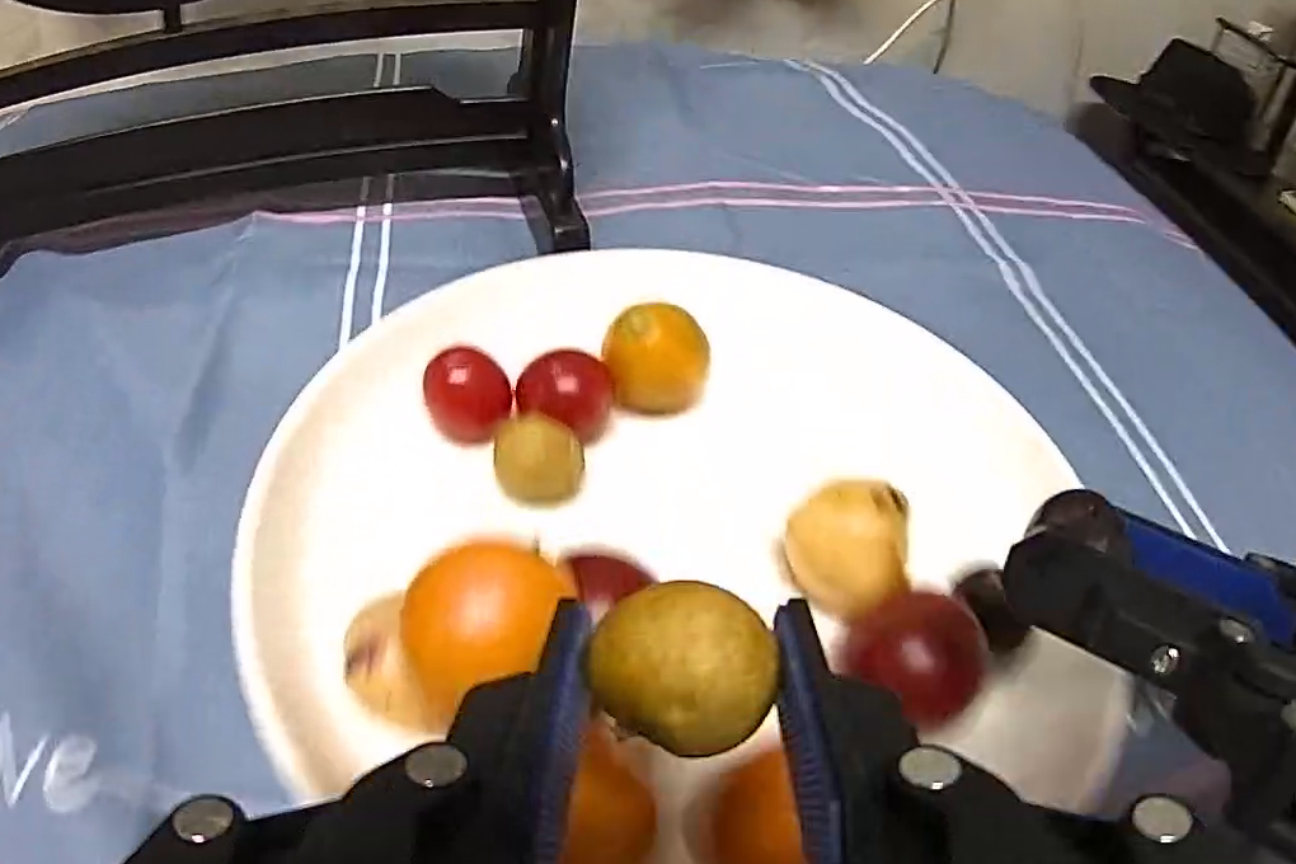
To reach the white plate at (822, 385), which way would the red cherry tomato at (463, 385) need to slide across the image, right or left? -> right
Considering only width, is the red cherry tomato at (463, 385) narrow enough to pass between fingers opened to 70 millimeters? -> Yes.
